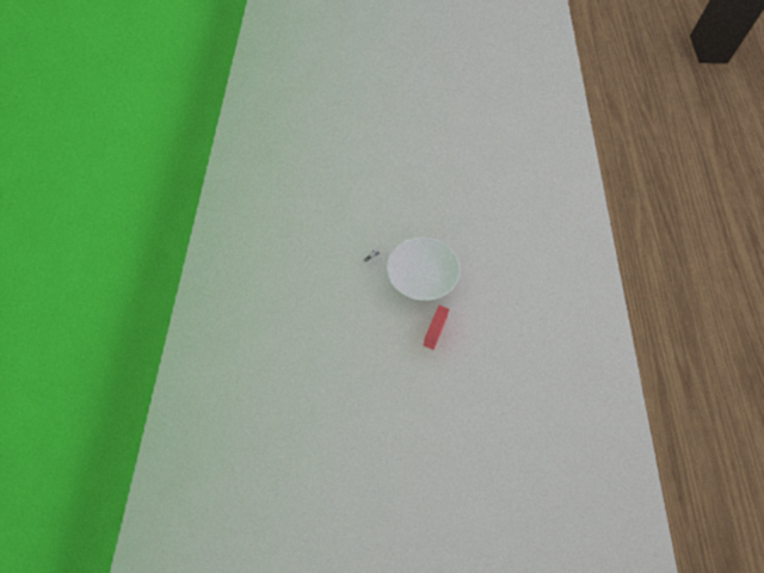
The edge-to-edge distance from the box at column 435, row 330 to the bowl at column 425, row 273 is 14 mm.
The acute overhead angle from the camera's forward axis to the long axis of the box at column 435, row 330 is 22°.
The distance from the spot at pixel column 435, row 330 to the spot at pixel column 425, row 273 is 128 mm.
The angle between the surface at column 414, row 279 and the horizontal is 0°.
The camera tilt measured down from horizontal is 61°.
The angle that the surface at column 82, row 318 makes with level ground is 90°.
